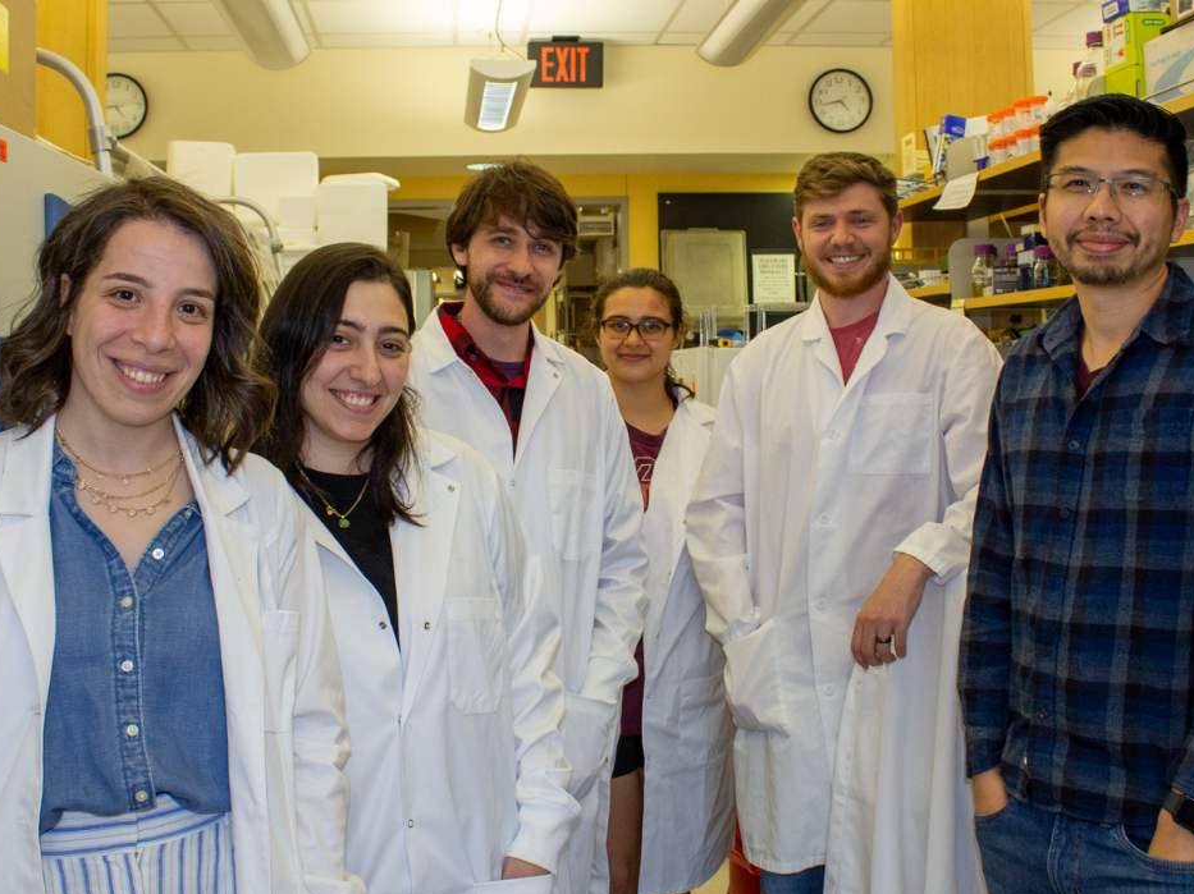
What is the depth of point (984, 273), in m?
3.018
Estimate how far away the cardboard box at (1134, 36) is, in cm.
222.1
